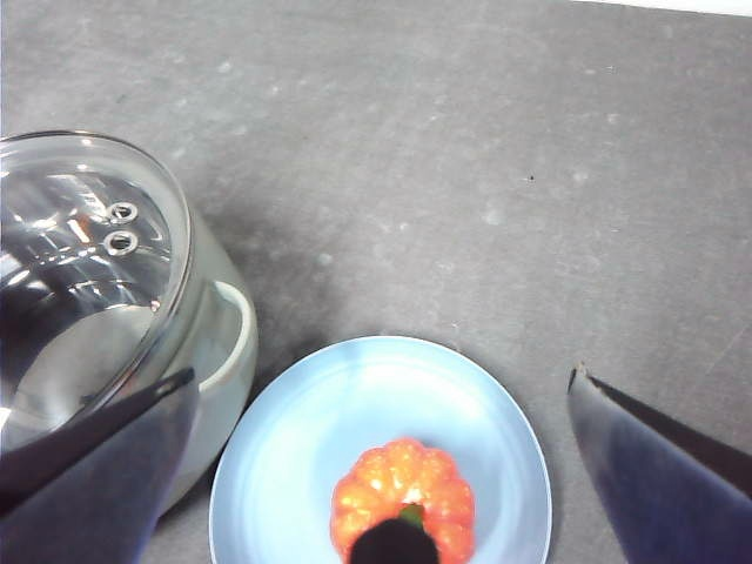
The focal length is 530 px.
### need to line up on the plate near (354, 411), how much each way
21 millimetres to the left, 142 millimetres down

### What is the distance between the camera and the plate near (354, 411)?
Roughly 361 millimetres

